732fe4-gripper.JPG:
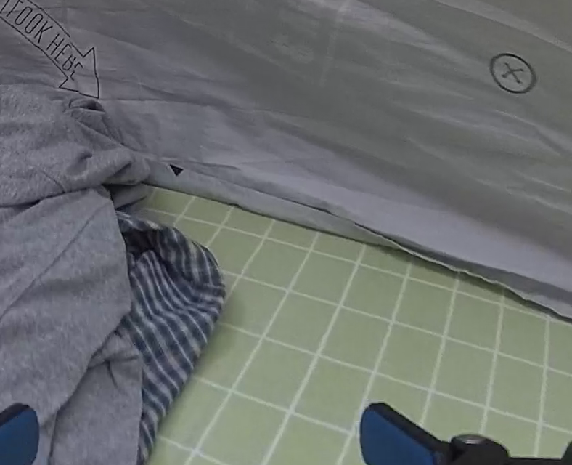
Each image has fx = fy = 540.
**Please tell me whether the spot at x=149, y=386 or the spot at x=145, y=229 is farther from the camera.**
The spot at x=145, y=229.

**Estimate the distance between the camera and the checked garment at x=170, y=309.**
~0.332 m.

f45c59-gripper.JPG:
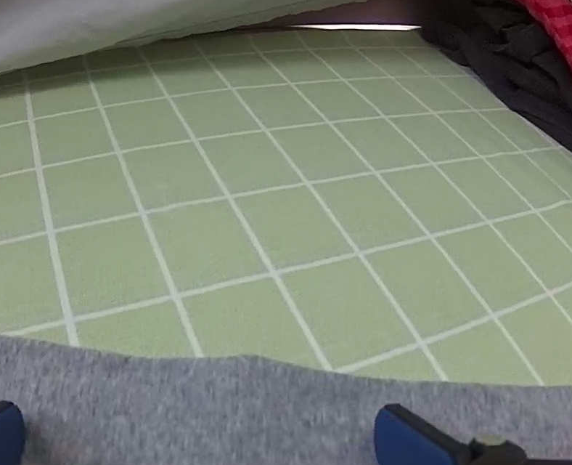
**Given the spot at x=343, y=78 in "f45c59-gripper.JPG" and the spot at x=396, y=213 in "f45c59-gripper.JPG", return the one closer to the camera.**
The spot at x=396, y=213 in "f45c59-gripper.JPG".

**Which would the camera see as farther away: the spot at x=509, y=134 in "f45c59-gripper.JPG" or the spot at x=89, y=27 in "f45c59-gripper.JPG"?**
The spot at x=509, y=134 in "f45c59-gripper.JPG".

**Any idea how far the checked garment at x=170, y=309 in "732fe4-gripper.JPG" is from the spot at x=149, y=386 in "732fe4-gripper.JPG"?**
~0.056 m.

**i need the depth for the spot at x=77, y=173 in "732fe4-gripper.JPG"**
~0.349 m.

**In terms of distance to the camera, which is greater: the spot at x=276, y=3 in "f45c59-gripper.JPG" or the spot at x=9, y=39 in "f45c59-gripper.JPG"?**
The spot at x=276, y=3 in "f45c59-gripper.JPG".

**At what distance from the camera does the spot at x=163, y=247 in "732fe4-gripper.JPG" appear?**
~0.352 m.

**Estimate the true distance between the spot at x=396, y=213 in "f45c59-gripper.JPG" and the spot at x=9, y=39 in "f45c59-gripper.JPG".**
~0.226 m.

